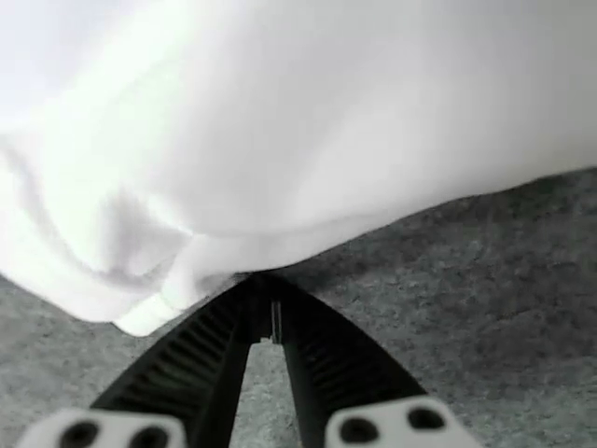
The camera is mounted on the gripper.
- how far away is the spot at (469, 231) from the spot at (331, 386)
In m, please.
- 0.061 m
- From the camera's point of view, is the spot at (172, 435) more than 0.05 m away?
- Yep
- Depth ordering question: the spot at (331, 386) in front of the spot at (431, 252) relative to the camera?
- Yep
